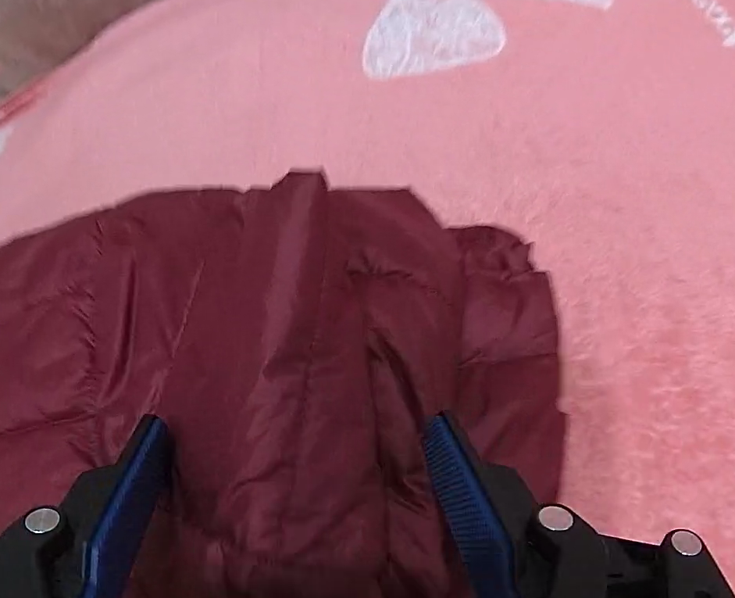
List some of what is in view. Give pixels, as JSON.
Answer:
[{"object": "jacket", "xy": [262, 341]}]

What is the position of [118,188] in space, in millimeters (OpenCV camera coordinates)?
(-205, -94, 358)

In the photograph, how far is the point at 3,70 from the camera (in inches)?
18.63

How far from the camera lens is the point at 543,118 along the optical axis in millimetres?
256

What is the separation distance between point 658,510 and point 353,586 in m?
0.132

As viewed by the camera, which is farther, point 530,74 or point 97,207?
point 97,207

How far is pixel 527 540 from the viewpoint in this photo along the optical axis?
0.072 metres

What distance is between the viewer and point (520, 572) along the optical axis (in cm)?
6.5

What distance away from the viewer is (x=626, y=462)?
0.532 feet

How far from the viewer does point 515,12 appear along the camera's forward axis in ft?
0.994

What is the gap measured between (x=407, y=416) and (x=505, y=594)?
0.199 feet

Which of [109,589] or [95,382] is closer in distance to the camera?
[109,589]

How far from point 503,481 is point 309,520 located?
40 millimetres

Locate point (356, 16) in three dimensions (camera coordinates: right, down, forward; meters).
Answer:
(-0.002, -0.237, 0.359)

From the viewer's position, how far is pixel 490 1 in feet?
1.035

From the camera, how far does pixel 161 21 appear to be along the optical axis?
441 millimetres

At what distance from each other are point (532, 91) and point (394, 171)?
0.341 feet
